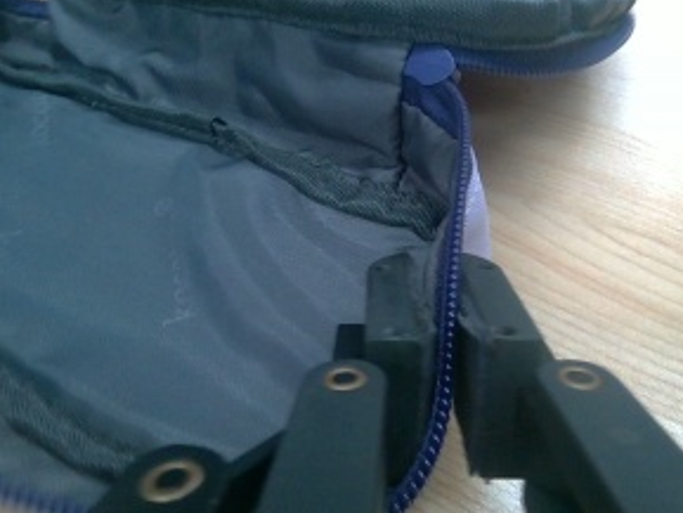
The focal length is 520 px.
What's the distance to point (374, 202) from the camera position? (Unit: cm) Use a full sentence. The camera depth at point (374, 202) is 14.5 cm.
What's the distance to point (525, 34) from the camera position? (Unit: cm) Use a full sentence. The camera depth at point (525, 34) is 12.0 cm.
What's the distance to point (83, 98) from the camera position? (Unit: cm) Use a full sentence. The camera depth at point (83, 98) is 19.0 cm.
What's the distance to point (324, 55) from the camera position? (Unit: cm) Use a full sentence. The camera depth at point (324, 55) is 14.6 cm.
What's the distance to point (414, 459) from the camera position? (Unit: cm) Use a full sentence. The camera depth at point (414, 459) is 7.8 cm.
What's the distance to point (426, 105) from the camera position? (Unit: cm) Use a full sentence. The camera depth at point (426, 105) is 13.0 cm.
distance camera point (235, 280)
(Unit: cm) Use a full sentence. Measured from the camera, point (235, 280) is 12.4 cm away.
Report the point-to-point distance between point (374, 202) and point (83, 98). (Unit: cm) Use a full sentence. In the real scene, point (374, 202) and point (83, 98) are separated by 11.7 cm, point to point.
